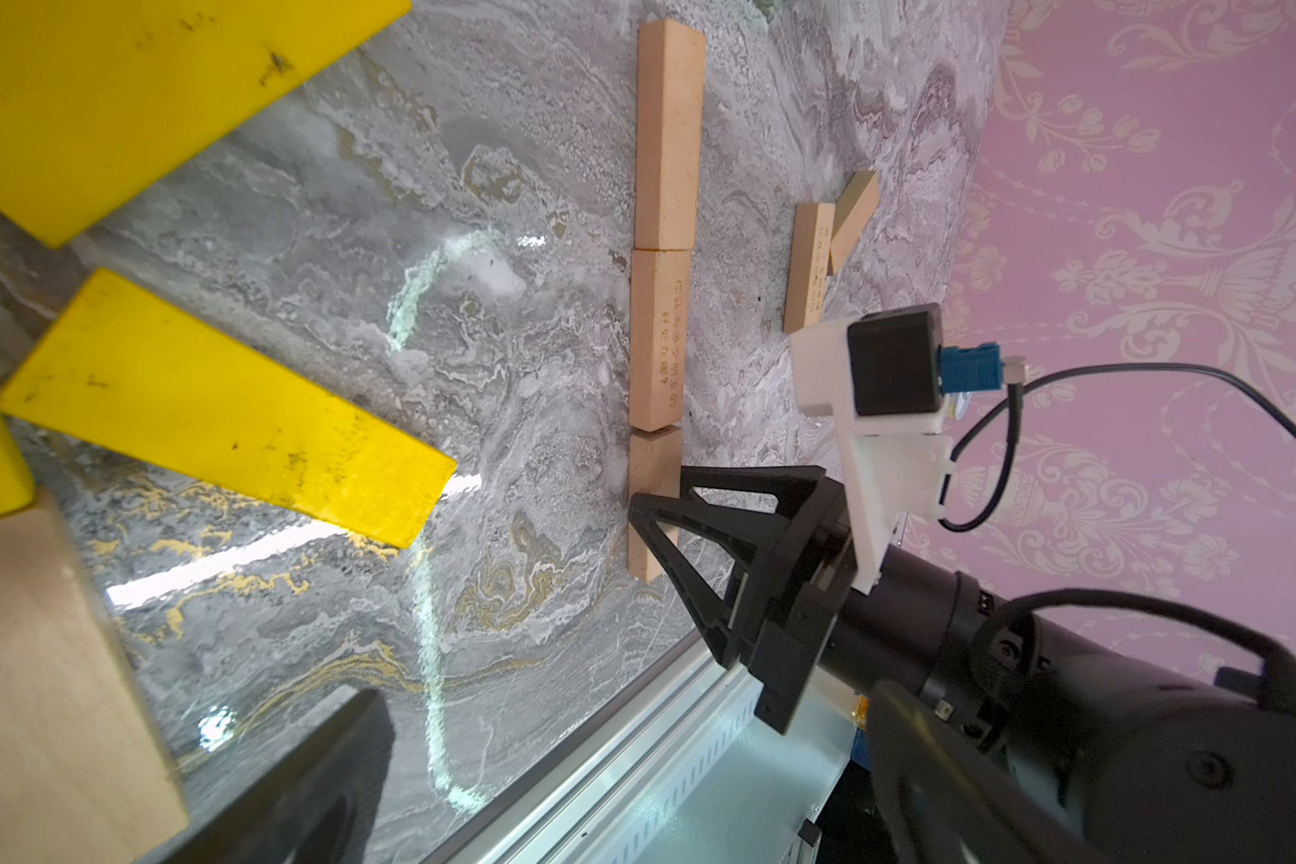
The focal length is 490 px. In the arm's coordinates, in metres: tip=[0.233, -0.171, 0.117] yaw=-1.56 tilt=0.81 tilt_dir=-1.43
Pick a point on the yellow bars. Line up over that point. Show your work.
Yellow bars: pixel (220, 407)
Where the gripper would land: (418, 524)
Gap right in the picture ≈ -0.039 m
Gap up in the picture ≈ 0.045 m
Picture right, in the arm's axes = (cos(yaw), sin(yaw)) = (cos(-1.56), sin(-1.56)) = (0.011, -1.000)
Picture up, in the arm's axes = (-sin(yaw), cos(yaw)) = (1.000, 0.011)
Move = gap right × picture right + gap up × picture up = -0.039 × (0.011, -1.000) + 0.045 × (1.000, 0.011) = (0.045, 0.039) m
Goal = tip + move = (0.233, -0.171) + (0.045, 0.039) = (0.278, -0.132) m
Distance to move = √(0.045² + 0.039²) = 0.060 m
Lined up before the move (within 0.02 m)? 0.060 ≥ 0.02, so no
